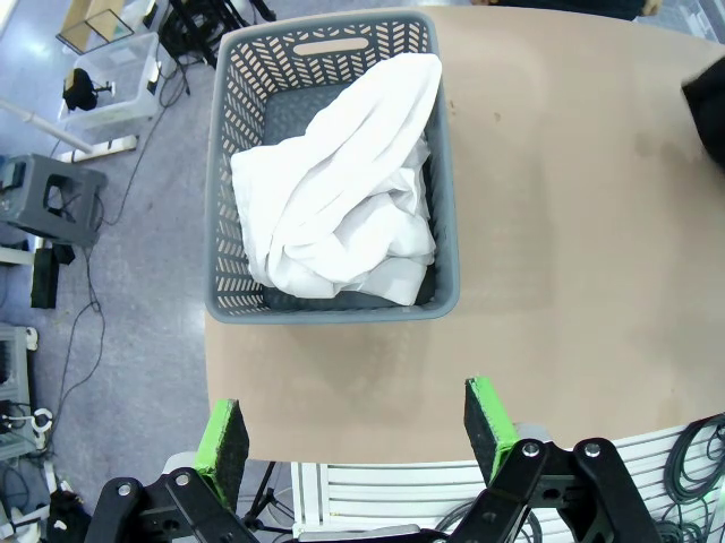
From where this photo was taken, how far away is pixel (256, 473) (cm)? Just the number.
134.7
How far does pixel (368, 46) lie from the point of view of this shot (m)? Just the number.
0.406
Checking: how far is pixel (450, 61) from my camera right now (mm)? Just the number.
474
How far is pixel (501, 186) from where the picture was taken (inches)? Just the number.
17.9
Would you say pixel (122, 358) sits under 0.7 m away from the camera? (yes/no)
No.
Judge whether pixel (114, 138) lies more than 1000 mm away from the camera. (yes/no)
Yes.
